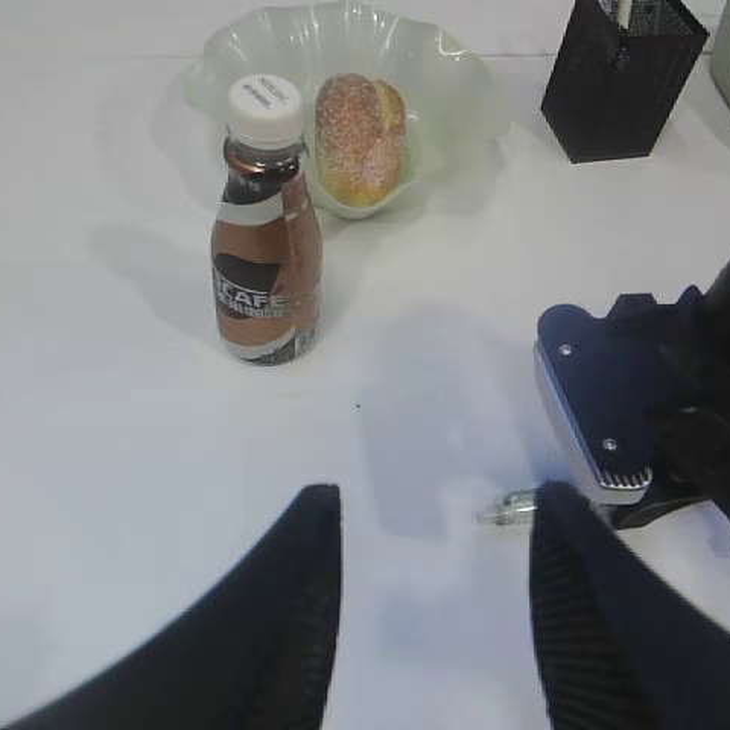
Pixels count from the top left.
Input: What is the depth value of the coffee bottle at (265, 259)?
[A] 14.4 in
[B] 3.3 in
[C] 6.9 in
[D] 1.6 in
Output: A
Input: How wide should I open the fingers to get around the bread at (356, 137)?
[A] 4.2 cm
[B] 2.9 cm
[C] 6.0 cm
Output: C
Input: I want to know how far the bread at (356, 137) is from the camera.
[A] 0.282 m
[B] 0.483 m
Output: B
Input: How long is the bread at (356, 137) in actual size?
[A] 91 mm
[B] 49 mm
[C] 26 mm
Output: A
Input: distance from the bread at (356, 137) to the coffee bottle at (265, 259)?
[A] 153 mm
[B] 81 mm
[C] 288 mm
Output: A
